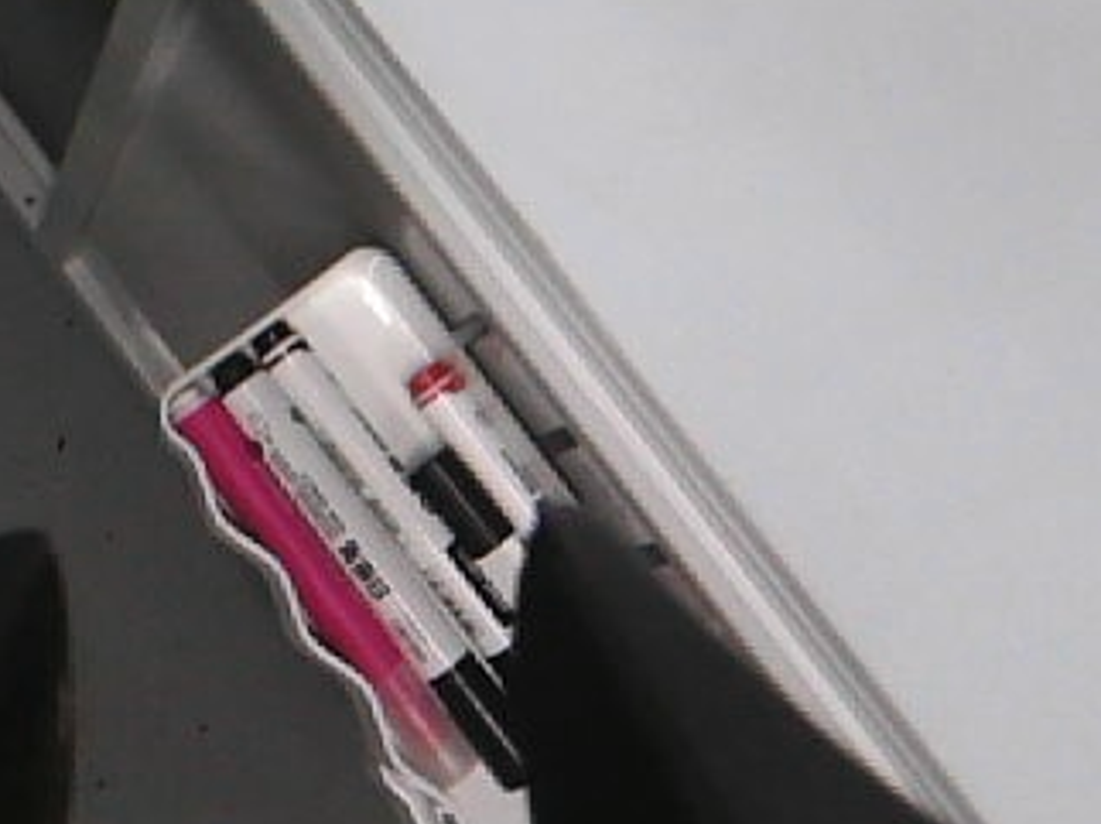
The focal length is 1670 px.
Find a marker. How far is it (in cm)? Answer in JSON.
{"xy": [258, 500], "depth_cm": 47.4}
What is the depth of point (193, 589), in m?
1.16
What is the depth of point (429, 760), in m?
0.47
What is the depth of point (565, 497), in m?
0.49
